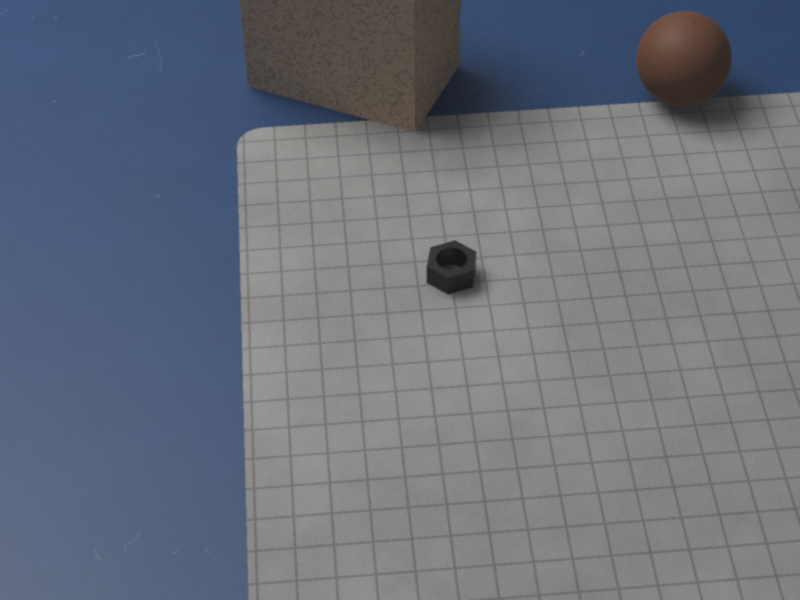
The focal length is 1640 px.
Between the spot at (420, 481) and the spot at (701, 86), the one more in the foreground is the spot at (420, 481).
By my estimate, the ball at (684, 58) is 72.2 centimeters from the camera.
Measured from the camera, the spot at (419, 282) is 67.7 centimeters away.
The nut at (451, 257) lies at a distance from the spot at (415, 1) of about 11.0 centimeters.
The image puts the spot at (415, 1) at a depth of 69.2 centimeters.
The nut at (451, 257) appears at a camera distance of 68.1 centimeters.
